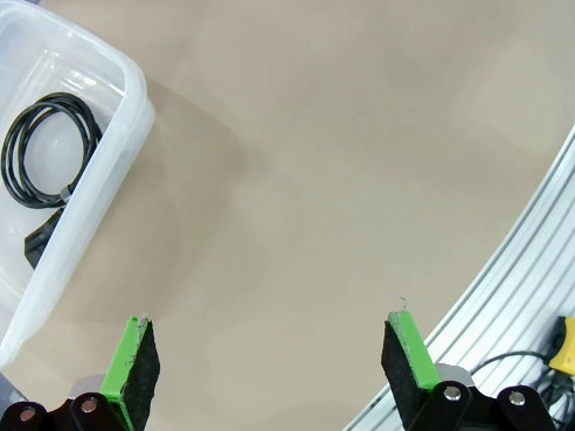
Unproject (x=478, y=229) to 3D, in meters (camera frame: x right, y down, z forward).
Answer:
(0.202, 0.015, 0.416)

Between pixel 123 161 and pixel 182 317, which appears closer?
pixel 123 161

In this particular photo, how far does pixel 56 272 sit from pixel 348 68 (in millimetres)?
350

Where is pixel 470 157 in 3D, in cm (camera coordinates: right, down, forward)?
(19.2, -6.1, 41.4)

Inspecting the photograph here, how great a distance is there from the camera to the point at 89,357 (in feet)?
1.402

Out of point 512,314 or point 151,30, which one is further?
point 512,314

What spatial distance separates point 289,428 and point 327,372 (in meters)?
0.080

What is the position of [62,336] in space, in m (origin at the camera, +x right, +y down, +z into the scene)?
(-0.259, 0.141, 0.427)

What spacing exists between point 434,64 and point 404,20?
0.058 metres

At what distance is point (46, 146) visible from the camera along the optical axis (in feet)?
1.344

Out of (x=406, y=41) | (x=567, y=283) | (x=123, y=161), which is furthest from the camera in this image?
(x=567, y=283)

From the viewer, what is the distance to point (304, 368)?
423mm

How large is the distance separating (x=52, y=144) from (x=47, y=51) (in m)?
0.105

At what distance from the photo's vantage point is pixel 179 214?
42.0cm

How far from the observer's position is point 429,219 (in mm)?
416

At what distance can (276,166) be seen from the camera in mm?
417

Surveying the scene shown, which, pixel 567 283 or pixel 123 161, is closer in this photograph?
pixel 123 161

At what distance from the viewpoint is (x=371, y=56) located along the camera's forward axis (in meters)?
0.412

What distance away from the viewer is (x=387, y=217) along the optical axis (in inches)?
16.42

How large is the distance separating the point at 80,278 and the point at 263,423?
257mm

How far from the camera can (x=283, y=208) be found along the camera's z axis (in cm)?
41.8

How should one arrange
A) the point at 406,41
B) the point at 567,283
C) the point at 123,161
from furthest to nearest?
the point at 567,283 > the point at 406,41 > the point at 123,161

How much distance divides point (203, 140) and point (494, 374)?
0.537 m
